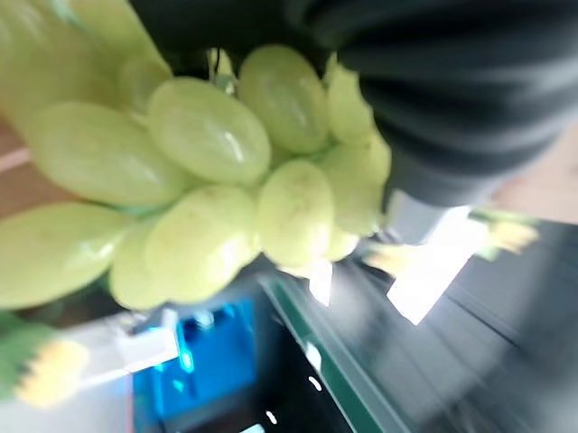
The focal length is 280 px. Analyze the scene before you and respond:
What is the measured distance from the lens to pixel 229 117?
0.249ft

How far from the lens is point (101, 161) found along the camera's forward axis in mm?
72

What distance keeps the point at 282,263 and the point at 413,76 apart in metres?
0.06

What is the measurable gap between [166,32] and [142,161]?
45mm

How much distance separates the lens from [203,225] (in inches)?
2.98

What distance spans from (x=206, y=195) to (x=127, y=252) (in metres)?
0.03

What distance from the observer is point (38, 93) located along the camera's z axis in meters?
0.08

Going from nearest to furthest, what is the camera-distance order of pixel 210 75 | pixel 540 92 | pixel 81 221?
pixel 540 92
pixel 81 221
pixel 210 75

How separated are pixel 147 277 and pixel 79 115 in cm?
4.4

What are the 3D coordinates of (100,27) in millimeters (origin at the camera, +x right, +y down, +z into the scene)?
(-59, -62, 86)

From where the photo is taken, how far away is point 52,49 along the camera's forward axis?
0.08 meters

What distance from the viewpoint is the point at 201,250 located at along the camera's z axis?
7.6 cm

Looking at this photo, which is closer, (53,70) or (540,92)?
(540,92)

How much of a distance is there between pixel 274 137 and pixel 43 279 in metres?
0.07

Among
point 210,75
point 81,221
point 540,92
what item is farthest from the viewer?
point 210,75

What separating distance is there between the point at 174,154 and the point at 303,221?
0.130 feet

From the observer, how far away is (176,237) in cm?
7.6

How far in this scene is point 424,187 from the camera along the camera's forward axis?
0.257 ft

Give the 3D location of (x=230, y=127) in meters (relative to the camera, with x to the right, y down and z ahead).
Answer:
(-0.017, -0.028, 0.076)

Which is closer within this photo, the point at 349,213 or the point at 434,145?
the point at 434,145

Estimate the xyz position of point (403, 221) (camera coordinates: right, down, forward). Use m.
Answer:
(0.036, -0.004, 0.095)

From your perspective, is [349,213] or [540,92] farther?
[349,213]

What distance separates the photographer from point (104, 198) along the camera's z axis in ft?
0.25
